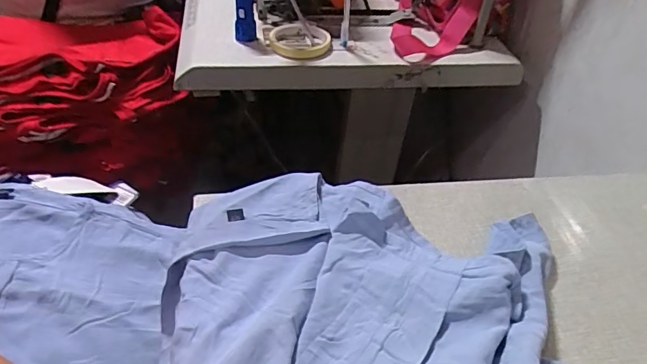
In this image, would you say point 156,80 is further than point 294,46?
Yes

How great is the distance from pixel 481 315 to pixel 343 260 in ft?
0.391

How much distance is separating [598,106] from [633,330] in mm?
383

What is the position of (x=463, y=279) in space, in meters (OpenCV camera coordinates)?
(0.115, 0.080, 0.383)

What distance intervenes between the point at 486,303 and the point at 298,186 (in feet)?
0.686

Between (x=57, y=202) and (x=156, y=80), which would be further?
(x=156, y=80)

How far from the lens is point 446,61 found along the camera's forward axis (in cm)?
72.6

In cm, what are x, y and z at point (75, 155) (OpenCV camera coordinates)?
(-43.5, -4.6, 81.1)

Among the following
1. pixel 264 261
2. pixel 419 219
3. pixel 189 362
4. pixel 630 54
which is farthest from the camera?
pixel 630 54

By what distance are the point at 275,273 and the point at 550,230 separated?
0.914 feet

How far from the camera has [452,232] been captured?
18.18 inches

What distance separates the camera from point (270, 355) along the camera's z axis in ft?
1.063

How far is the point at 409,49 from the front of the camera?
0.716 metres

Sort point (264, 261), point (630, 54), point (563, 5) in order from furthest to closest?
1. point (563, 5)
2. point (630, 54)
3. point (264, 261)

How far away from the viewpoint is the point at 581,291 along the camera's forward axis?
16.44 inches

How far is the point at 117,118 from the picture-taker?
804 millimetres

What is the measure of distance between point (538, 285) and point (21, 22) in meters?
0.960

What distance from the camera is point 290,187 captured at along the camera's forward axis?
0.475 m

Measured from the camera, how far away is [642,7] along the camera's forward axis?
1.886ft

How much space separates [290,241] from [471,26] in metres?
0.528

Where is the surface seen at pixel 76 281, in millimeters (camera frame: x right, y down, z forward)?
(-291, 117, 542)

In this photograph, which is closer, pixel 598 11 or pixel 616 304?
pixel 616 304

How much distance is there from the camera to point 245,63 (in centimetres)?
67.9
